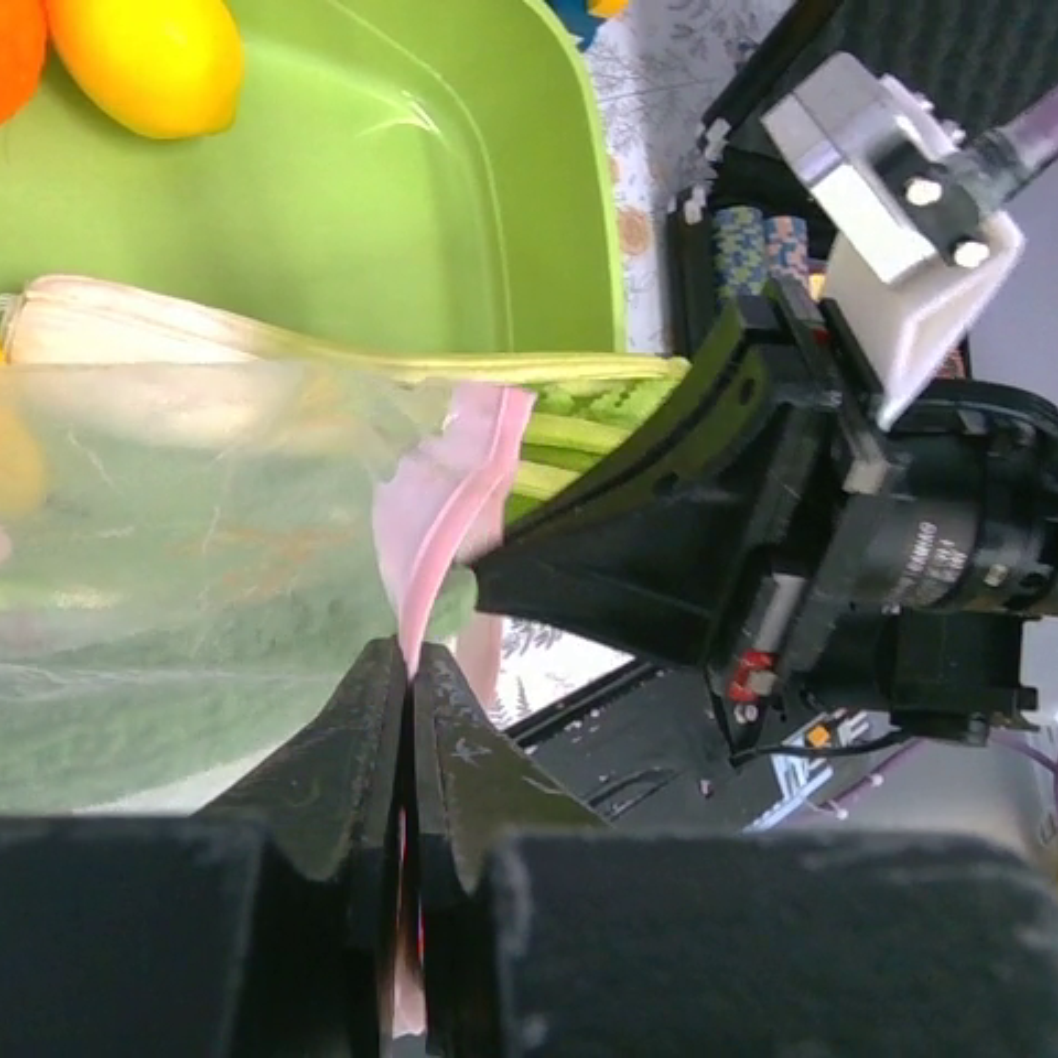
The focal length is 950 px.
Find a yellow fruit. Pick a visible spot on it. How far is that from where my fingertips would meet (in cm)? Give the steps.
Where the fingertips would meet: at (407, 659), depth ≈ 14.9 cm
Yellow fruit: at (146, 49), depth ≈ 35.9 cm
Forward = object depth − fingertip depth = 35.9 − 14.9 = 21.0 cm
Right of the fingertips ≈ -10.3 cm
Down from the fingertips ≈ -20.5 cm
Distance = √(forward² + right² + down²) = √(21.0² + (-10.3)² + (-20.5)²) = 31.1 cm
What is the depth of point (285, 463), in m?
0.361
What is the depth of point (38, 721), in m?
0.347
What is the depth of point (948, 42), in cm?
54.7
